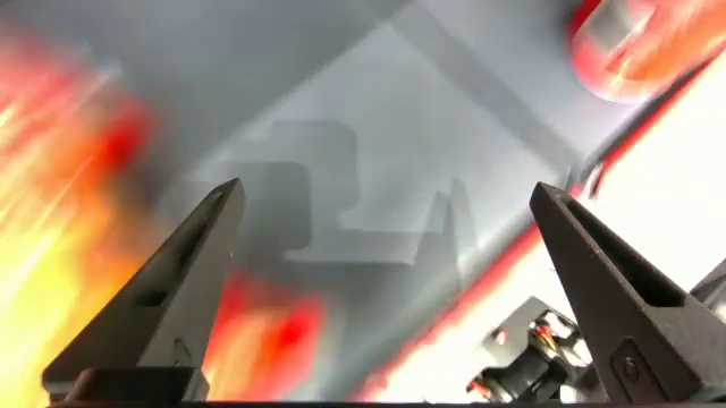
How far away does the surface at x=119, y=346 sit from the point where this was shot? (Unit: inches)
2.7 in.

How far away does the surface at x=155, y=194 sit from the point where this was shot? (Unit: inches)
7.7 in.

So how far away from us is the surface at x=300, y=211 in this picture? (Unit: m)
0.195 m.

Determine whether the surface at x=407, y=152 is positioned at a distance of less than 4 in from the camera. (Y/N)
N.

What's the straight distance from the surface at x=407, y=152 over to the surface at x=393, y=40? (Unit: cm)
7.2 cm.

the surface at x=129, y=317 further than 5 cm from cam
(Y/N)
Y.

